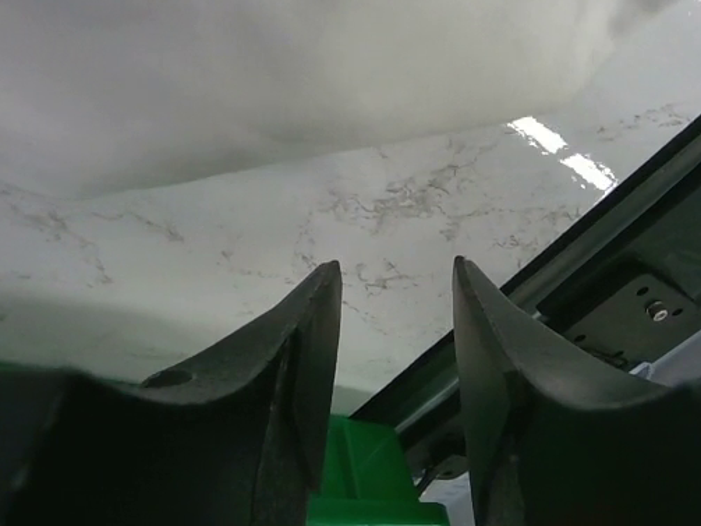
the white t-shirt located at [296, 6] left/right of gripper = left
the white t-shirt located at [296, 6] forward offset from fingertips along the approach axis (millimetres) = 52
